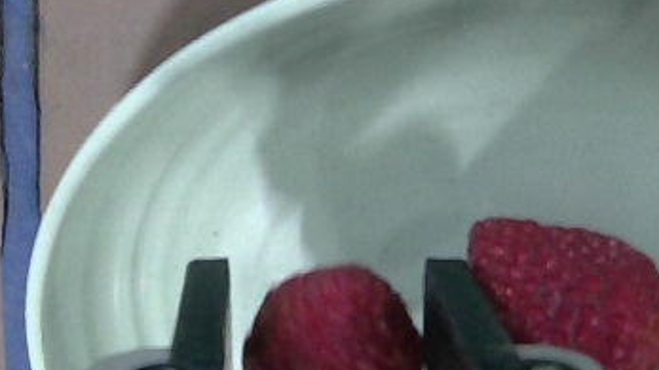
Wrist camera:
From the end effector fingertips to the small red strawberry at (333, 351) it is 21 millimetres.
